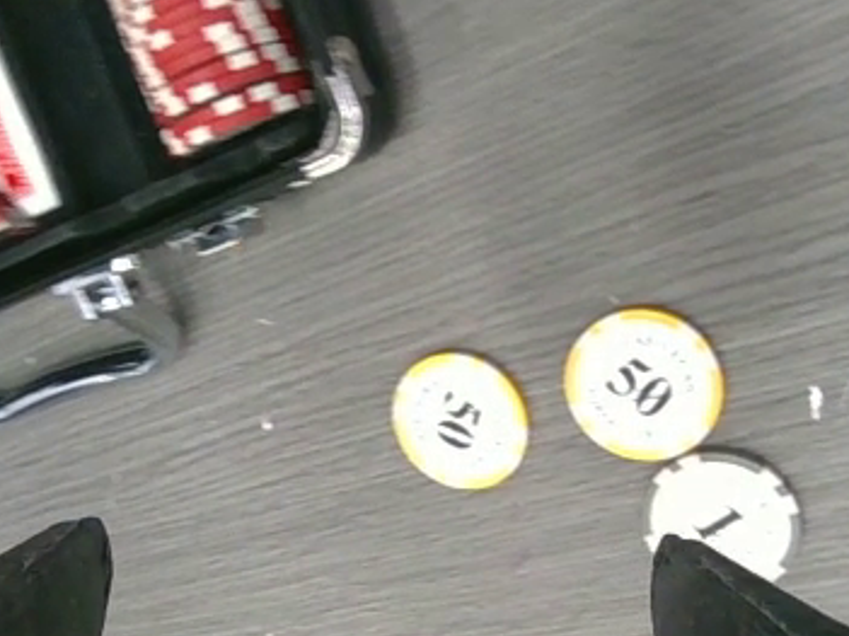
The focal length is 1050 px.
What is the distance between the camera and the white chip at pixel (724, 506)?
Its depth is about 0.266m.

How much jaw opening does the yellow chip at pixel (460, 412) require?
0.039m or so.

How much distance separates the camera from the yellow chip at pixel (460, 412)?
It's about 0.290m away.

